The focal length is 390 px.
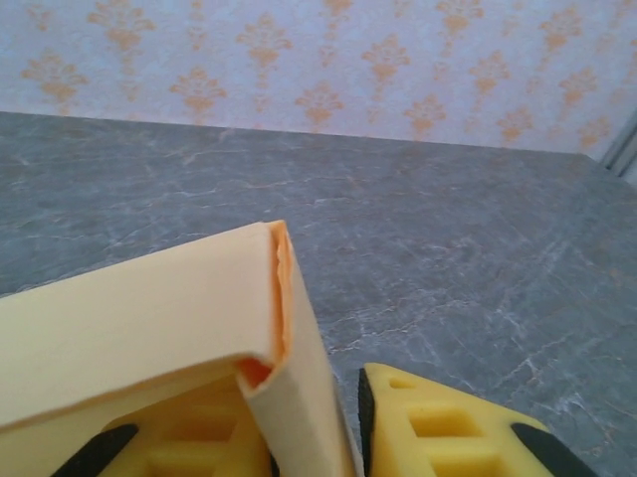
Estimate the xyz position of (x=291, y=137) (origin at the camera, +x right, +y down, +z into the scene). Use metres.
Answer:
(-0.038, -0.118, 0.471)

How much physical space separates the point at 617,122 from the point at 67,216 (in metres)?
0.72

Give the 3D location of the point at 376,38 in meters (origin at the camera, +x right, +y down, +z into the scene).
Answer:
(0.062, -0.225, 0.441)

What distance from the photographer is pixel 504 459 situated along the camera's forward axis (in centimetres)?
5.5

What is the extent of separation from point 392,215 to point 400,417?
1.045 feet

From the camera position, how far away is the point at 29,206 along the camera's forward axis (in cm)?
29.7

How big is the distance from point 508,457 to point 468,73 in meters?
0.52

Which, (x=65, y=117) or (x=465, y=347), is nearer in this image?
(x=465, y=347)

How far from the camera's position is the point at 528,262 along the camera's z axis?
13.87 inches

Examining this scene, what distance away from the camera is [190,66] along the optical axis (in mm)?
421

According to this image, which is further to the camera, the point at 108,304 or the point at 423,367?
the point at 423,367

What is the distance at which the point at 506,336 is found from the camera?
277 millimetres

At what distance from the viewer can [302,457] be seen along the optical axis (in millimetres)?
61

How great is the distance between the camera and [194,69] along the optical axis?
423 millimetres

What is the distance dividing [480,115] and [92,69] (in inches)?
18.70

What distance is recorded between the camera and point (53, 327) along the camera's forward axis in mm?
72

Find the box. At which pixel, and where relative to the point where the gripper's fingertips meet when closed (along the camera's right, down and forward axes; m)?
[129,308], offset (-0.036, -0.022, -0.022)

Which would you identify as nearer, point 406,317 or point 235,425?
point 235,425
